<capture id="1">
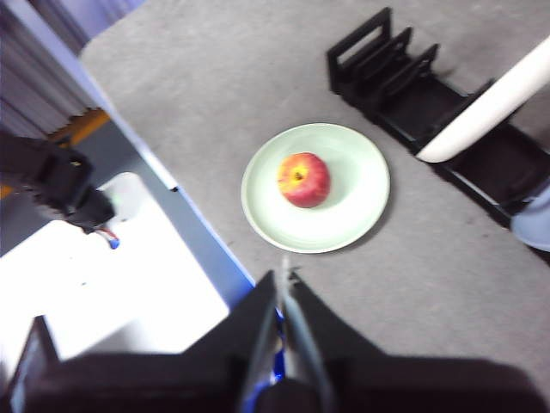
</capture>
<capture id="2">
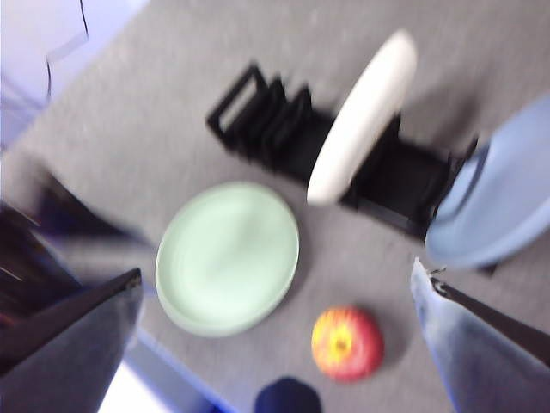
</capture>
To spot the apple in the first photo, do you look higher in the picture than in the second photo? yes
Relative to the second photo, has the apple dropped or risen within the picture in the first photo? risen
